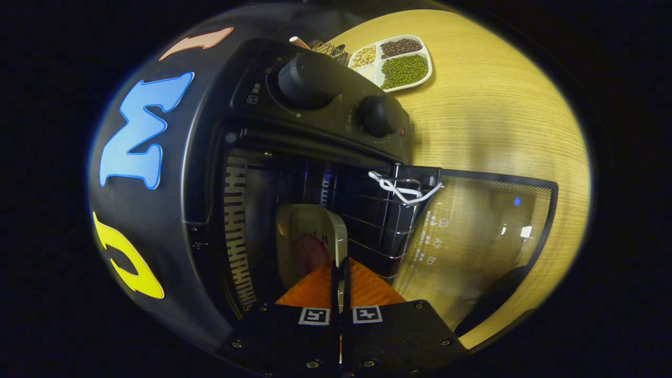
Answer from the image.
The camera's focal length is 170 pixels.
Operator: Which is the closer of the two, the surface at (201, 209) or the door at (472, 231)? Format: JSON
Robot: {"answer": "surface at (201, 209)"}
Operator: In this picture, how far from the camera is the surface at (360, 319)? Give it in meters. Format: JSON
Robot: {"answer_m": 0.053}
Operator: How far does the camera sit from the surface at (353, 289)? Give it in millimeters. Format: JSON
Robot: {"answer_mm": 89}
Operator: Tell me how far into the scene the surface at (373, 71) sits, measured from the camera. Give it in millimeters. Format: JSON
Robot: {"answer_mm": 192}
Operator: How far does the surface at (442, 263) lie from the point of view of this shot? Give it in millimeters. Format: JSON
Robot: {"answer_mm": 143}
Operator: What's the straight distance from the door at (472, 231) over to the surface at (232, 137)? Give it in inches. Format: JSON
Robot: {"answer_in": 8.0}
